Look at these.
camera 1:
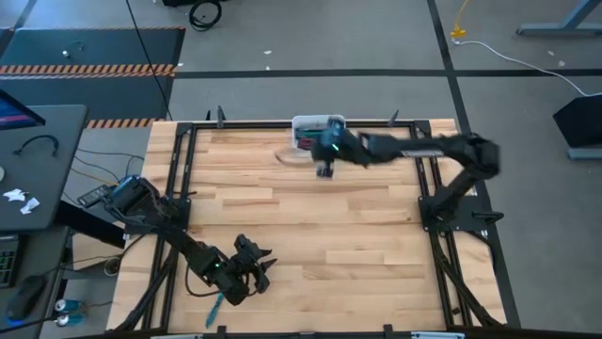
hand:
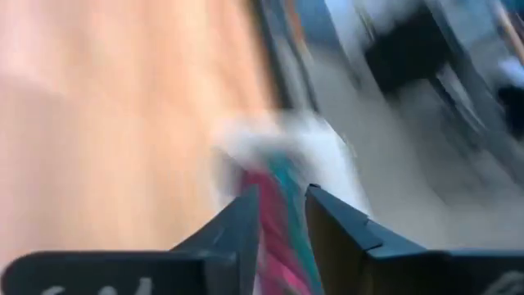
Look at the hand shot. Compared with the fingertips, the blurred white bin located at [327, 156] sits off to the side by 0.06 metres to the right.
